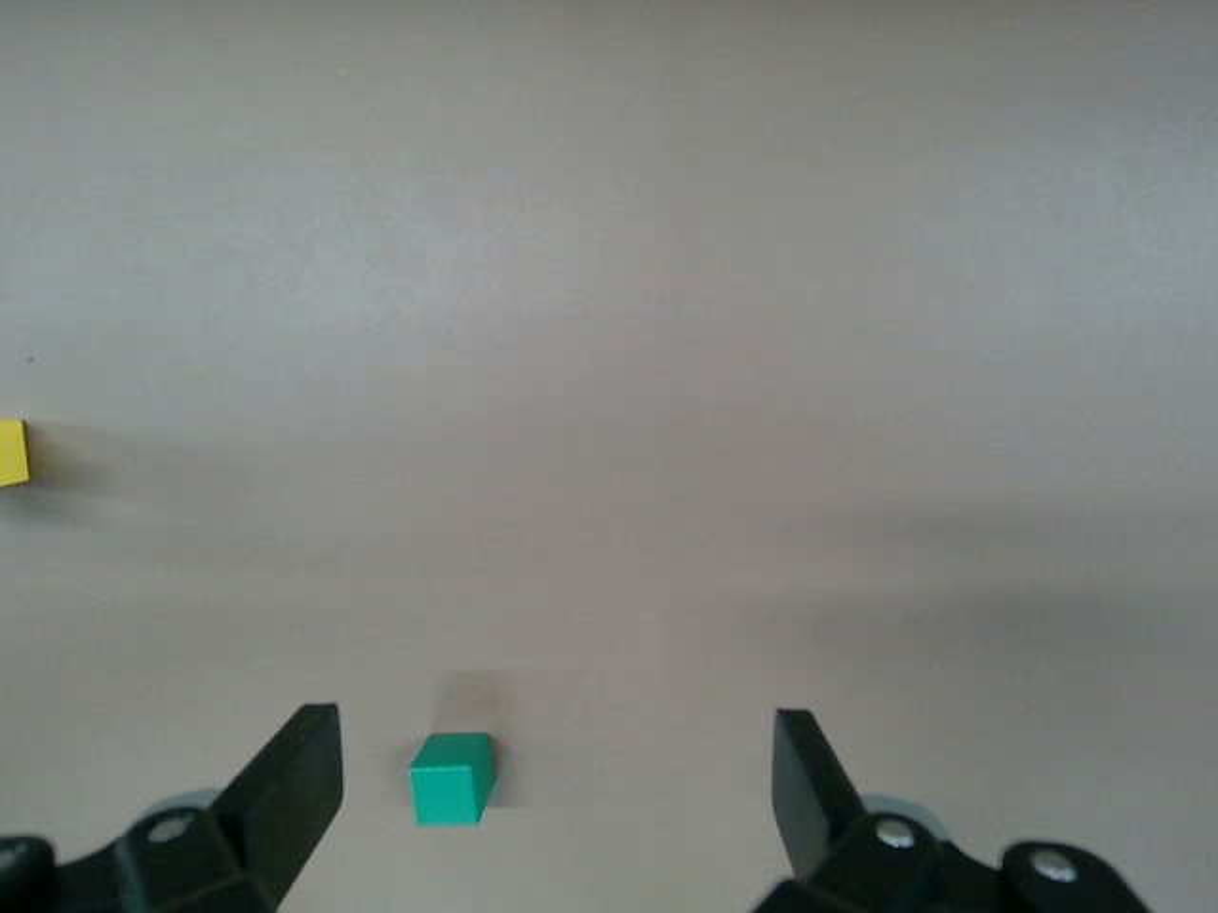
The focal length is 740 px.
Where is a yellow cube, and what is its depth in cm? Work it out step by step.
Pixel: (14, 465)
Opposite edges: (15, 421), (15, 484)
Size in the image = 484 - 421 = 63 px
Real size ≈ 5.0 cm
Depth = focal length * real size / size in the image = 740 * 5.0 / 63 = 58.7 cm
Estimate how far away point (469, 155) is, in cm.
52.4
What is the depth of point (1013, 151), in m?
0.497
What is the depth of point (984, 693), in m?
0.554
